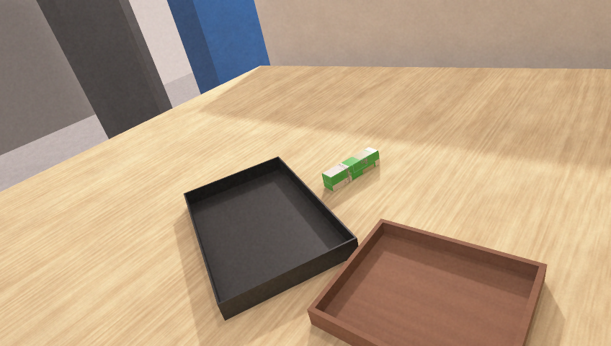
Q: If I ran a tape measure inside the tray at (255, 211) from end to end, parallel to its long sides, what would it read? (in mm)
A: 181 millimetres.
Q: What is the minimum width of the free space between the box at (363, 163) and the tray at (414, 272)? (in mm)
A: 84 millimetres.
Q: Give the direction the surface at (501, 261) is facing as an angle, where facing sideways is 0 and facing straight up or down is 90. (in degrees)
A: 0°.
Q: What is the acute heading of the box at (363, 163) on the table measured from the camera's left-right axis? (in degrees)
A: 36°.
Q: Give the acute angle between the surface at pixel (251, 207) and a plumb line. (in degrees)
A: 90°.
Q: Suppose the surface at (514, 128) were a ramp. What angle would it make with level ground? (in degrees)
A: 0°.
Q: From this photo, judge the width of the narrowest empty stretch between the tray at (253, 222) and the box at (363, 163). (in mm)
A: 22 millimetres.
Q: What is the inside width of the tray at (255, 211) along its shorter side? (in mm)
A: 115 millimetres.
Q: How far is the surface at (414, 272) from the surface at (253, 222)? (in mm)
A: 168 millimetres.
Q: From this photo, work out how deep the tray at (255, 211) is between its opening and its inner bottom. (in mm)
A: 16 millimetres.
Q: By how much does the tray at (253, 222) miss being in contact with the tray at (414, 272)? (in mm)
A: 4 millimetres.
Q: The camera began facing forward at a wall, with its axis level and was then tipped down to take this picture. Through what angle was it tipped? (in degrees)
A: 30°.
